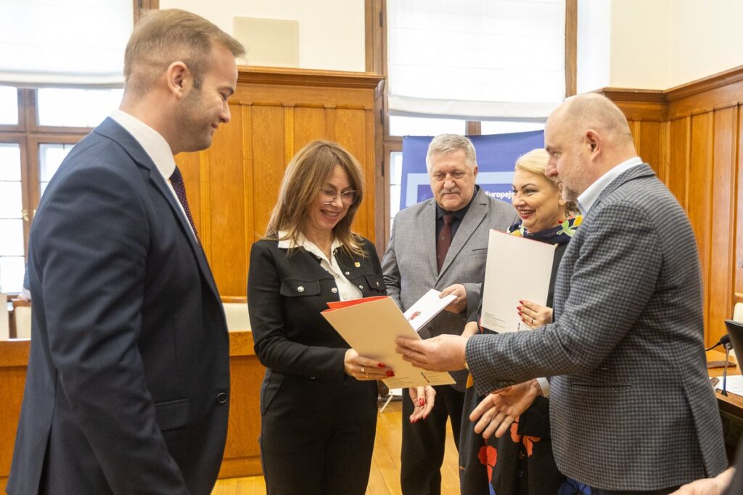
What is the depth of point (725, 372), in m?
1.997
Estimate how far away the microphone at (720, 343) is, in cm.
190.0
